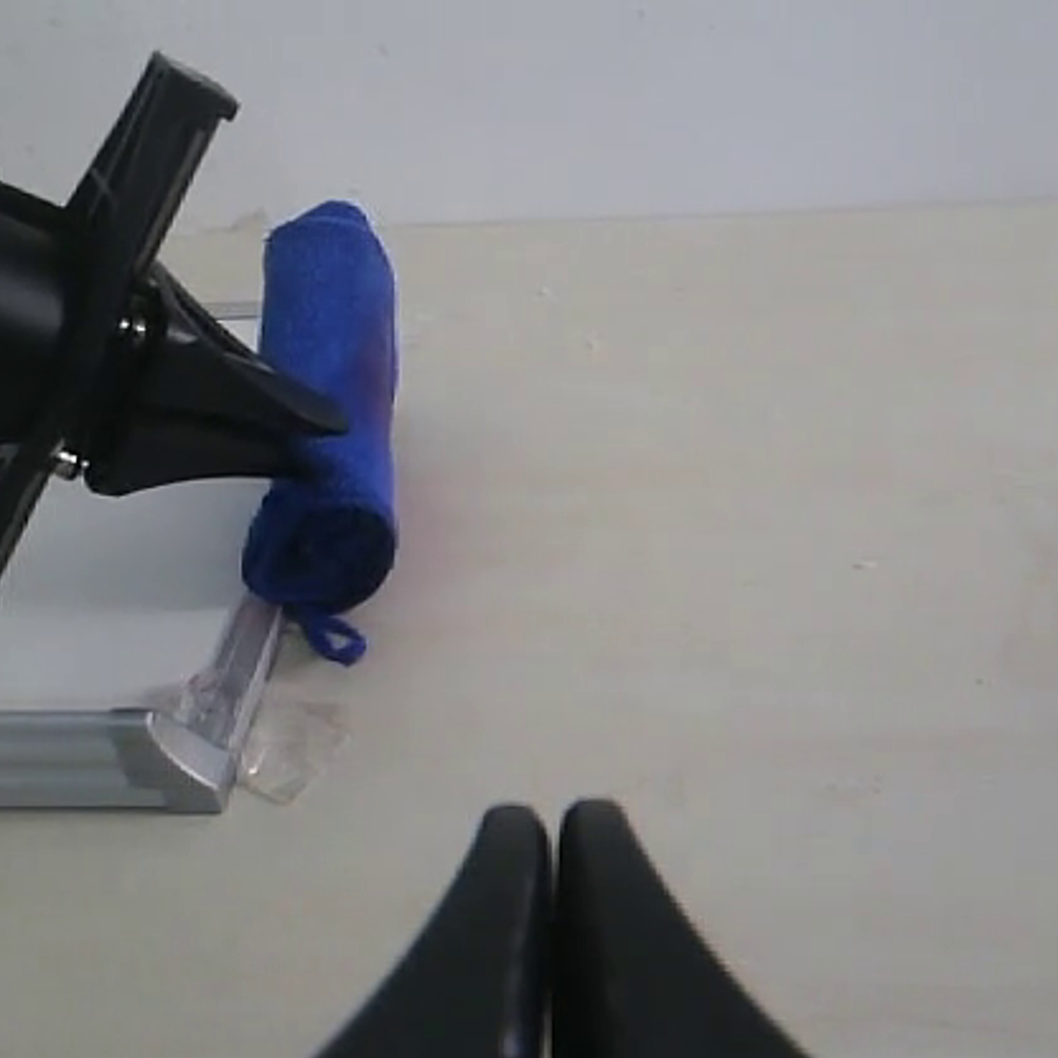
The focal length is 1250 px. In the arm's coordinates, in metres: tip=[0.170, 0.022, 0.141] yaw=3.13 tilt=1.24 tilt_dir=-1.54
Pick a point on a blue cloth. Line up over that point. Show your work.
Blue cloth: pixel (331, 306)
Where the gripper would land: below the picture
Offset right in the picture ≈ -0.090 m
Offset up in the picture ≈ 0.325 m
Picture right, in the arm's axes = (cos(yaw), sin(yaw)) = (cos(3.13), sin(3.13)) = (-1.000, 0.012)
Picture up, in the arm's axes = (-sin(yaw), cos(yaw)) = (-0.012, -1.000)
Move = offset right × picture right + offset up × picture up = -0.090 × (-1.000, 0.012) + 0.325 × (-0.012, -1.000) = (0.086, -0.326) m
Target = tip + move = (0.170, 0.022) + (0.086, -0.326) = (0.256, -0.304) m
Length of the move = √(0.086² + (-0.326)²) = 0.337 m
Lined up before moving (within 0.02 m)? 0.337 ≥ 0.02, so no
